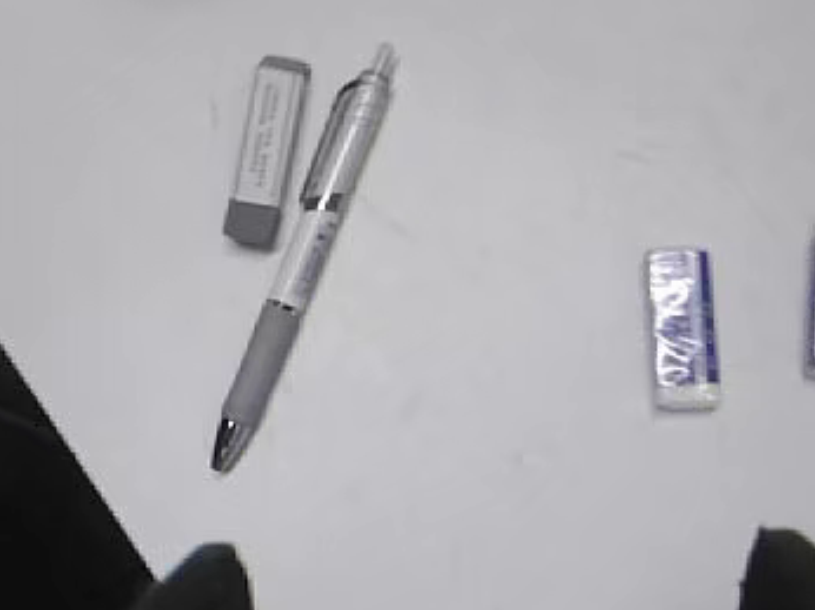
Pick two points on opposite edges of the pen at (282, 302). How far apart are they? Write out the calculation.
Actual span ≈ 14.5 cm
Edge pixels: (216, 470), (384, 45)
Span in the image = √((384 - 216)² + (470 - 45)²) = 457 px
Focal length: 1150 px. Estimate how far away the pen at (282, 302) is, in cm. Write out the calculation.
Depth = focal length · actual span / span in the image = 1150 · 14.5 / 457 = 36.5 cm
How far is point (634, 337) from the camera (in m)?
0.363
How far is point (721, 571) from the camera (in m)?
0.353
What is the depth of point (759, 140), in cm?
37.4
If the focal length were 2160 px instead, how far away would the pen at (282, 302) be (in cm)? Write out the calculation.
Depth = focal length · actual span / span in the image = 2160 · 14.5 / 457 = 68.5 cm
